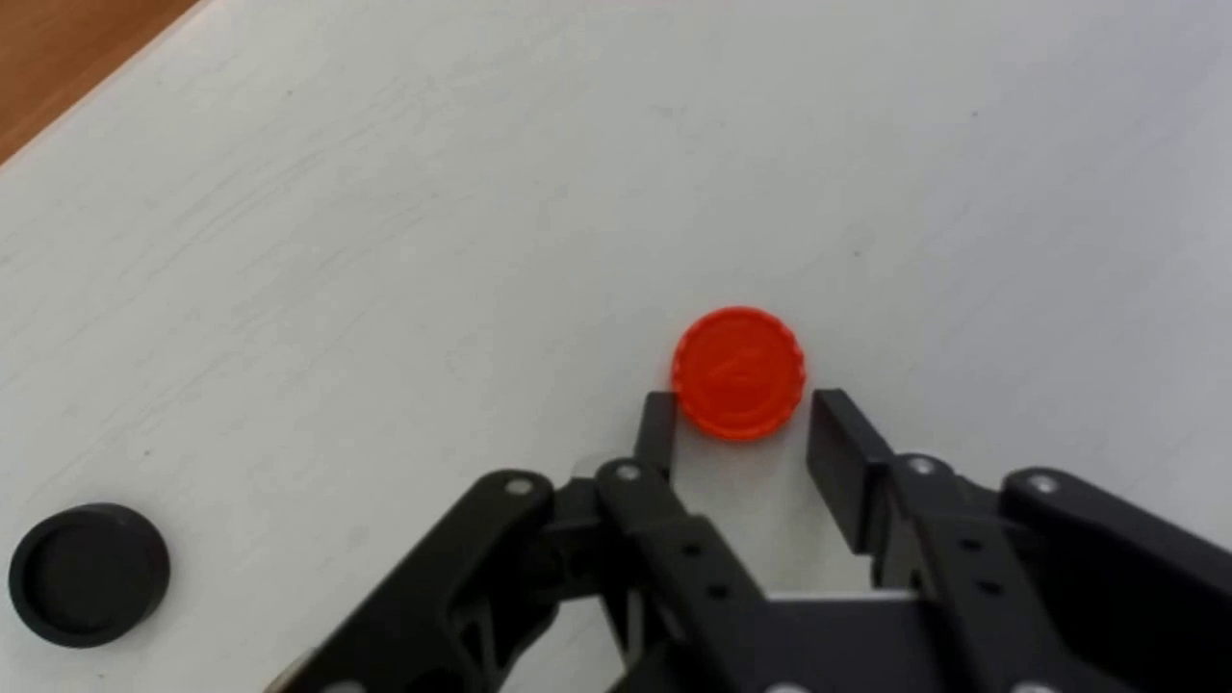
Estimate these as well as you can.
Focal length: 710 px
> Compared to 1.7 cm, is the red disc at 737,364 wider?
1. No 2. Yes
2
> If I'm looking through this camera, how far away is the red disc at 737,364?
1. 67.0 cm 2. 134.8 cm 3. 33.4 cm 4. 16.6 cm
4
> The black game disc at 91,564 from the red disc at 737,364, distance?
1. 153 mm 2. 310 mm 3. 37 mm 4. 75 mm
1
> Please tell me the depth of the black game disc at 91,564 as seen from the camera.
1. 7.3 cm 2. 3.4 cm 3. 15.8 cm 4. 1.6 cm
3
